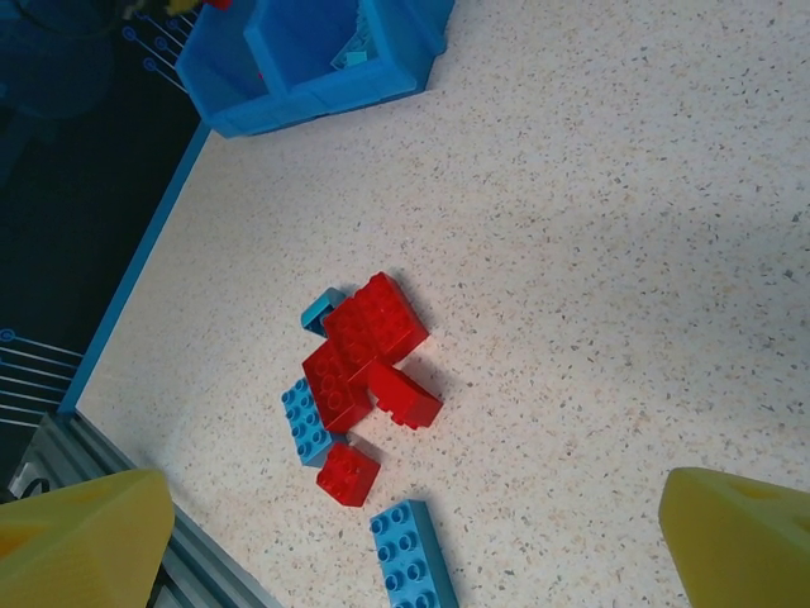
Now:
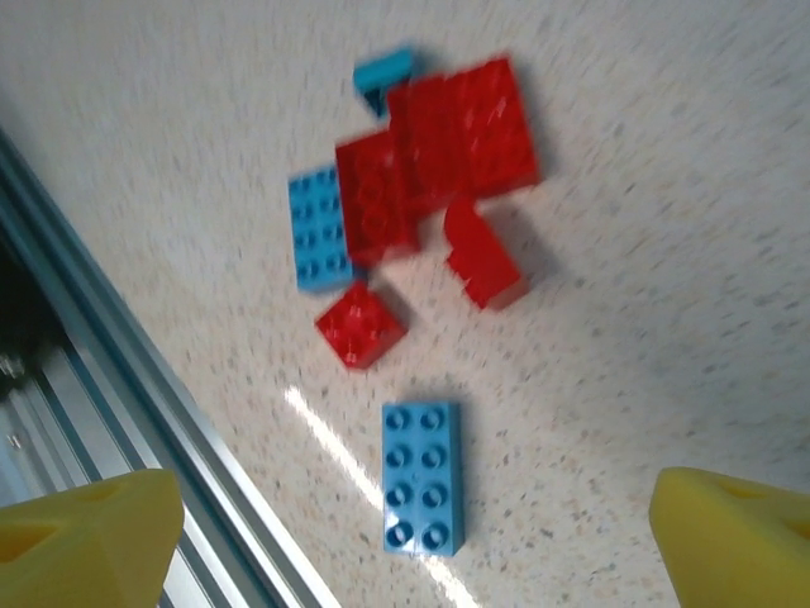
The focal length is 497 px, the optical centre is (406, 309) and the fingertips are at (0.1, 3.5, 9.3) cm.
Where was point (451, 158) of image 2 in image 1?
[367, 342]
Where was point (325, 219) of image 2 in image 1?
[307, 412]
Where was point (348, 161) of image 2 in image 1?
[311, 369]
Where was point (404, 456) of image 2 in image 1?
[389, 550]
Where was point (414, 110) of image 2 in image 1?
[339, 323]
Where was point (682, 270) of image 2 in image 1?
[524, 350]
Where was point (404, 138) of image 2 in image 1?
[338, 342]
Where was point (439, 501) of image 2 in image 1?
[419, 572]
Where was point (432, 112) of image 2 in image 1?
[349, 320]
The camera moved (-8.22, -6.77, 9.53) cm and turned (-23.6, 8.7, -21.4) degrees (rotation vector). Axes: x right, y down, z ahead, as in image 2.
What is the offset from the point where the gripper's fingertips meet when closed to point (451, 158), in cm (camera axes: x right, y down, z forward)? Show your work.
Match in image 1: (367, 342)
Lens distortion: small
Corrected for the turn = (367, 342) rotated by (23.6, -8.7, 21.4) degrees = (315, 99)
Shift in x = 315 - 451 = -136 px
Pixels from centre = 315 - 406 = -91 px
Depth = (focal length * move right - pixels from centre * move ahead) / shift = (497 * (-8.22) - (-91) * 9.53) / (-136) = (-4085.34 - (-867.23)) / (-136) = -3218.11 / (-136) = 23.7 cm
Right of the camera = (x - centre x) * depth / focal length = (451 - 406) * 23.7 / 497 = 2.1 cm
Down from the camera = (y - centre y) * depth / focal length = (158 - 309) * 23.7 / 497 = -7.2 cm
Offset = (right, down, depth) - fingertips = (2.1, -7.2, 23.7) - (0.1, 3.5, 9.3) = (2.0, -10.7, 14.4) cm
If I closed now, would that point be between the fingertips? no
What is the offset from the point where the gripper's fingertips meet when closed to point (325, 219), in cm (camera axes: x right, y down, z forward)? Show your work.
Match in image 1: (307, 412)
Lens distortion: small
Corrected for the turn = (307, 412) rotated by (23.6, -8.7, 21.4) degrees = (230, 147)
Shift in x = 230 - 325 = -95 px
Pixels from centre = 230 - 406 = -176 px
Depth = (focal length * move right - pixels from centre * move ahead) / shift = (497 * (-8.22) - (-176) * 9.53) / (-95) = (-4085.34 - (-1677.28)) / (-95) = -2408.06 / (-95) = 25.3 cm
Right of the camera = (x - centre x) * depth / focal length = (325 - 406) * 25.3 / 497 = -4.1 cm
Down from the camera = (y - centre y) * depth / focal length = (219 - 309) * 25.3 / 497 = -4.6 cm
Offset = (right, down, depth) - fingertips = (-4.1, -4.6, 25.3) - (0.1, 3.5, 9.3) = (-4.2, -8.1, 16.0) cm
If I closed now, would that point be between the fingertips? no
